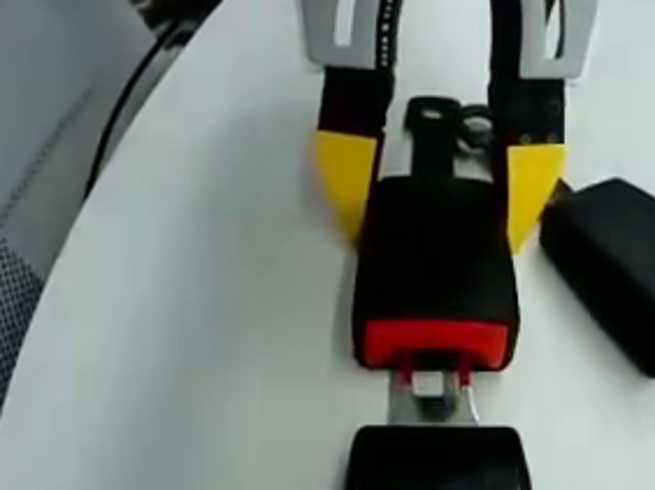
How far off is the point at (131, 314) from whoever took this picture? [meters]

Roughly 0.190 m.

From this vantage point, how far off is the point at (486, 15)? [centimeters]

Roughly 33.6 cm.

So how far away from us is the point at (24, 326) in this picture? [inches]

Roughly 11.0 in.

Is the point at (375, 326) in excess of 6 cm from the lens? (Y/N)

Y.

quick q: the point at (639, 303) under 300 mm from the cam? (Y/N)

Y.

